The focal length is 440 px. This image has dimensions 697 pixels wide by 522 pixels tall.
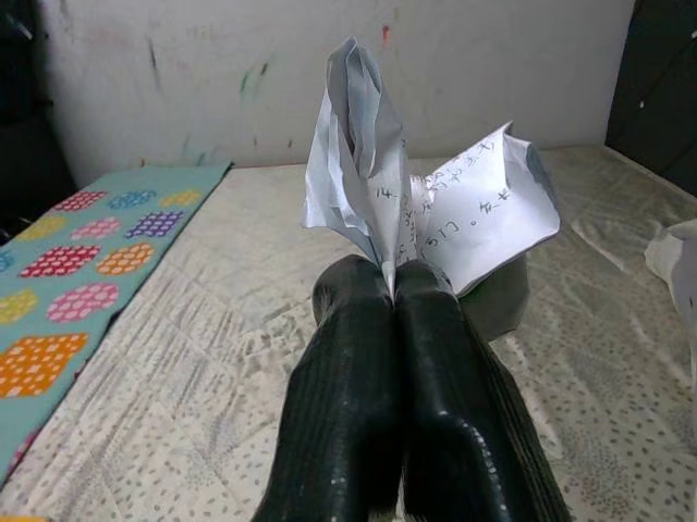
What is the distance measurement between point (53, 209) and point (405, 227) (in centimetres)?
142.7

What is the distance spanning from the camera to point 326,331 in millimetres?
70

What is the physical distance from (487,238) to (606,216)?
104.4 centimetres

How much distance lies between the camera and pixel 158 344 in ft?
2.396

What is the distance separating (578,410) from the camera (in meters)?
0.566

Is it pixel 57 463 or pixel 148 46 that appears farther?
pixel 148 46

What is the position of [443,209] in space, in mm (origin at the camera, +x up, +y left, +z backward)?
(15, -27, -131)

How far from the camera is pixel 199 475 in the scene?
52.1cm

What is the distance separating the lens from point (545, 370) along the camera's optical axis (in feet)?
2.058

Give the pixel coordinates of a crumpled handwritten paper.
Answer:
(419, 200)

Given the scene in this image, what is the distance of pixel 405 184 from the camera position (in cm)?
11.7

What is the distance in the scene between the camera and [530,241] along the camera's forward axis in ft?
0.371

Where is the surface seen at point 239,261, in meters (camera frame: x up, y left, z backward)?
(-0.008, 0.250, -0.945)

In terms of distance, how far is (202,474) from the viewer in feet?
1.713

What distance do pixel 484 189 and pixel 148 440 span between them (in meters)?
0.598

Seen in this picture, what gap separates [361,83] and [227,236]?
984 mm

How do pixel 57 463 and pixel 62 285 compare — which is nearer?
pixel 57 463

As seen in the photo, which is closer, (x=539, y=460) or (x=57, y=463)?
(x=539, y=460)
